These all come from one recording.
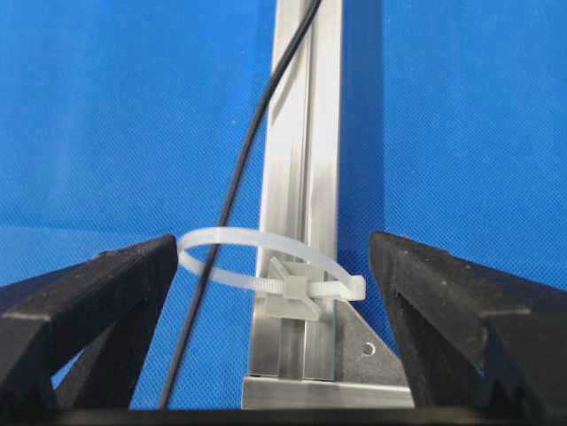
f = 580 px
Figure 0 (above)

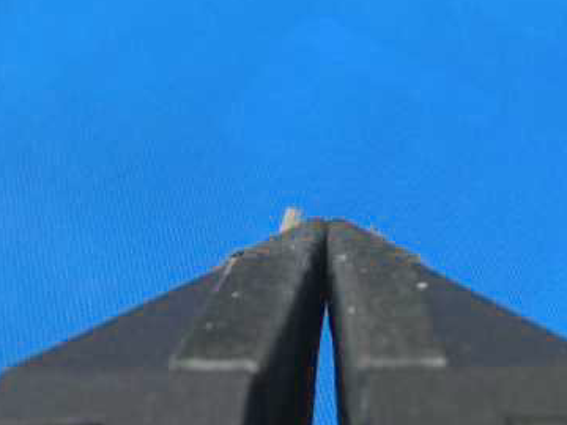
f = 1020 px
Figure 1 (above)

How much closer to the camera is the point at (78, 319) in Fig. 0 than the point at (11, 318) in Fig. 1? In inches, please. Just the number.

6.5

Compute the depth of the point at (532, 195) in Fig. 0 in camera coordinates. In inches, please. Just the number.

9.9

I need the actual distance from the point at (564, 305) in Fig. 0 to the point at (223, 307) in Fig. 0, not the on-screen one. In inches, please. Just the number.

6.2

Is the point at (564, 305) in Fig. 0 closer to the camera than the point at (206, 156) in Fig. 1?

yes

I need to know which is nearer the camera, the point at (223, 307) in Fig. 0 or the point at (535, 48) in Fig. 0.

point at (223, 307) in Fig. 0

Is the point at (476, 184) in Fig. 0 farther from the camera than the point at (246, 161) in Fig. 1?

no

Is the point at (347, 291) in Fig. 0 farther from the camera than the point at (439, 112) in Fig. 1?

no

